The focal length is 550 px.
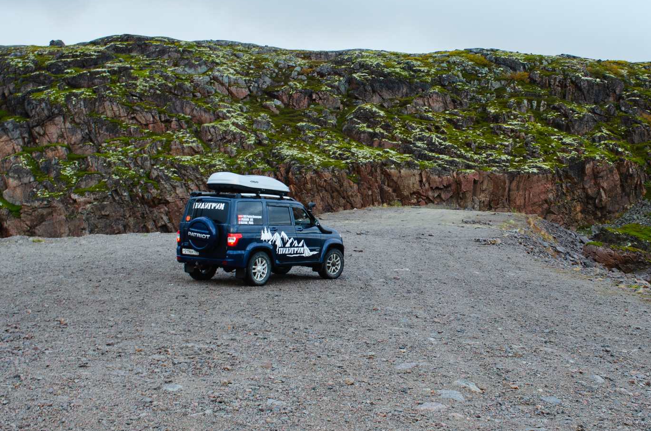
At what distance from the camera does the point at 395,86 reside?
68651mm

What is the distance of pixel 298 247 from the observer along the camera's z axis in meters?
15.1

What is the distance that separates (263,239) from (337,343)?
5.72m

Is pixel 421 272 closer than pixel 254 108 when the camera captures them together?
Yes

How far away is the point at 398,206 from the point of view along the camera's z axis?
4358 cm

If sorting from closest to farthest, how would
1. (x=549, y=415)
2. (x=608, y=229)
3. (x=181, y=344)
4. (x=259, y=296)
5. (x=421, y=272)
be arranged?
(x=549, y=415), (x=181, y=344), (x=259, y=296), (x=421, y=272), (x=608, y=229)

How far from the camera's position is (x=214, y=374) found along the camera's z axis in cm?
741

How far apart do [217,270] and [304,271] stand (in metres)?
2.95

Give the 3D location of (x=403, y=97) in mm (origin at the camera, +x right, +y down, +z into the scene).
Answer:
(9887, -14926, 67897)

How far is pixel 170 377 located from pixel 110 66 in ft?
211

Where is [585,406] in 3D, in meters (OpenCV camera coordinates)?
(3.15, 2.31, 6.49)

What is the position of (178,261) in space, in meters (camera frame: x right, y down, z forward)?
(-3.73, 1.15, 14.55)

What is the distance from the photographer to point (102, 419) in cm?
582

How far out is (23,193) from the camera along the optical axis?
4811cm

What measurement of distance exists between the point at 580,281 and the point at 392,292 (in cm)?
722

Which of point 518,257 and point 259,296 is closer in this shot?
point 259,296

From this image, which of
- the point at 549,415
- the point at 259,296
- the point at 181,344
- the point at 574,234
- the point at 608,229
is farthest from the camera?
the point at 608,229

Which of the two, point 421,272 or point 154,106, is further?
point 154,106

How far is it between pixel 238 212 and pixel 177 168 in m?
37.3

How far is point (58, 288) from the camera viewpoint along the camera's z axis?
13.3 m

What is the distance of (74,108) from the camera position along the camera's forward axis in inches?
2172

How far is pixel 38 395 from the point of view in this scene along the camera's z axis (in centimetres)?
645

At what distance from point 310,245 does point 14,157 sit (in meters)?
44.8
